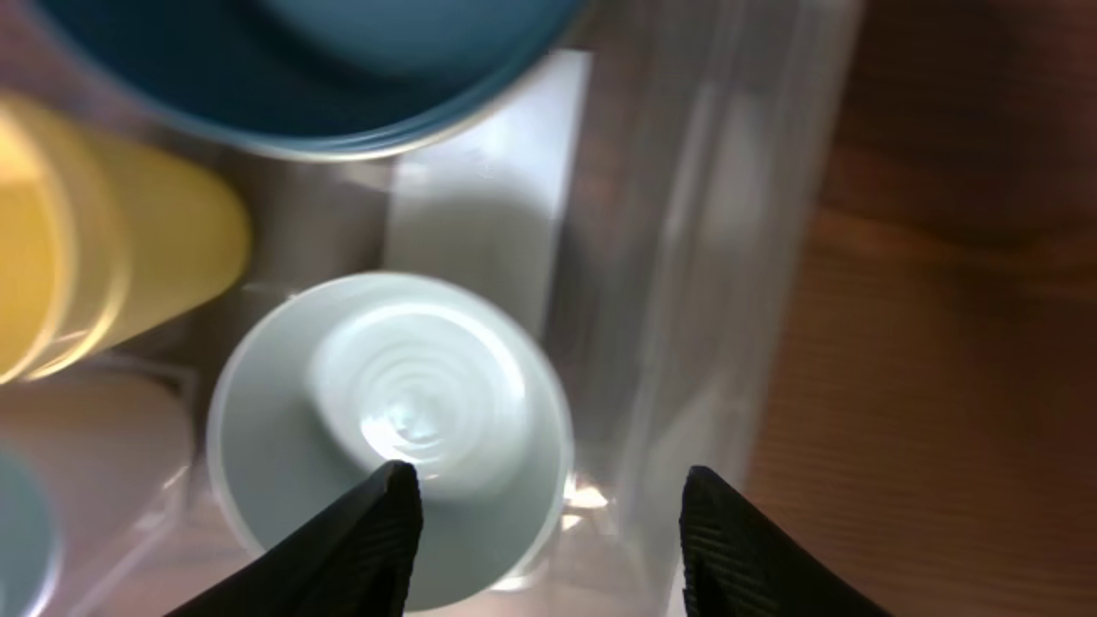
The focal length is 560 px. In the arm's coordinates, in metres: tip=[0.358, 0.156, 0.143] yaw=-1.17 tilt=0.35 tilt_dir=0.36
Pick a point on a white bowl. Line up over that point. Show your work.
White bowl: at (345, 340)
Spot straight below the gripper: (539, 370)
Error right in the picture: about -0.078 m
Error up in the picture: about 0.010 m
Picture right, in the arm's axes = (cos(yaw), sin(yaw)) = (cos(-1.17), sin(-1.17)) = (0.390, -0.921)
Picture up, in the arm's axes = (-sin(yaw), cos(yaw)) = (0.921, 0.390)
Move = error right * picture right + error up * picture up = -0.078 * (0.390, -0.921) + 0.010 * (0.921, 0.390) = (-0.021, 0.076) m
Goal = tip + move = (0.358, 0.156) + (-0.021, 0.076) = (0.337, 0.232) m
Distance to move = sqrt((-0.021)^2 + 0.076^2) = 0.079 m
Already lined up (within 0.02 m)? 0.079 >= 0.02, so no
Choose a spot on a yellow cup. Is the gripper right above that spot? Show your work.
Yellow cup: at (124, 223)
Spot straight below the gripper: (539, 370)
Error right in the picture: about -0.115 m
Error up in the picture: about 0.052 m
Picture right, in the arm's axes = (cos(yaw), sin(yaw)) = (cos(-1.17), sin(-1.17)) = (0.390, -0.921)
Picture up, in the arm's axes = (-sin(yaw), cos(yaw)) = (0.921, 0.390)
Move = error right * picture right + error up * picture up = -0.115 * (0.390, -0.921) + 0.052 * (0.921, 0.390) = (0.003, 0.126) m
Goal = tip + move = (0.358, 0.156) + (0.003, 0.126) = (0.361, 0.282) m
Distance to move = sqrt(0.003^2 + 0.126^2) = 0.126 m
Lined up (within 0.02 m)? 0.126 >= 0.02, so no
